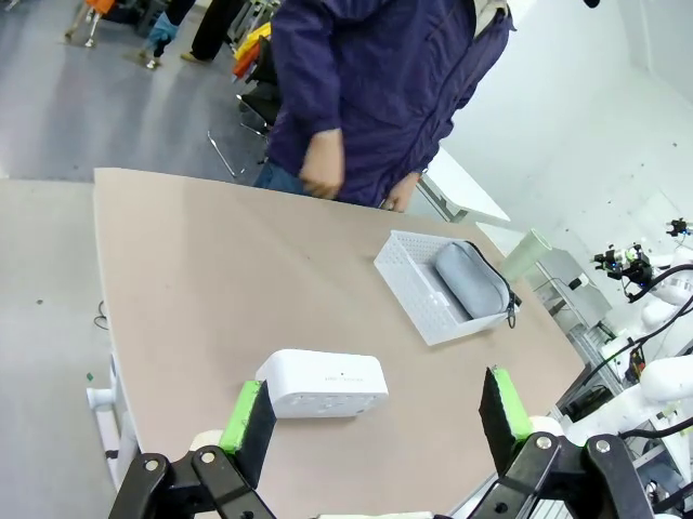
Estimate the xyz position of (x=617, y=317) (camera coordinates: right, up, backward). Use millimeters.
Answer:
(1997, -384, -2392)

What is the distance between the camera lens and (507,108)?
103.18 inches

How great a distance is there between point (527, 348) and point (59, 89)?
285.1 cm

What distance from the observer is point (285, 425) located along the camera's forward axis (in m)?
0.40

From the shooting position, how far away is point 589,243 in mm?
2712

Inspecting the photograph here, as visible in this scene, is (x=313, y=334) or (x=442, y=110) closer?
(x=313, y=334)

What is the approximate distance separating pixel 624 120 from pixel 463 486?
329.5 centimetres

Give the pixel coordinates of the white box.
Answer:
[323, 383]

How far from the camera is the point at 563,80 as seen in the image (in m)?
2.50

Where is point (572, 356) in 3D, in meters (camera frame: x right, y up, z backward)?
(0.680, -0.274, -1.026)

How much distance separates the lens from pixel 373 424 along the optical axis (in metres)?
0.46

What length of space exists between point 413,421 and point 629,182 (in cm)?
301.7

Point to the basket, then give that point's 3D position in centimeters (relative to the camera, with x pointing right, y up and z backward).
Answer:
(417, 289), at (12.0, -4.1, -65.6)

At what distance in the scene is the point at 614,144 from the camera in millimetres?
2561

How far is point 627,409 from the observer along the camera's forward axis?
30.41 inches

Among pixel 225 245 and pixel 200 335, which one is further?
pixel 225 245

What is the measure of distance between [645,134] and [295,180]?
303.6 centimetres

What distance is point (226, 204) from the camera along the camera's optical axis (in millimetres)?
608

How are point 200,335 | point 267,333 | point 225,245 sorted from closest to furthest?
1. point 200,335
2. point 267,333
3. point 225,245
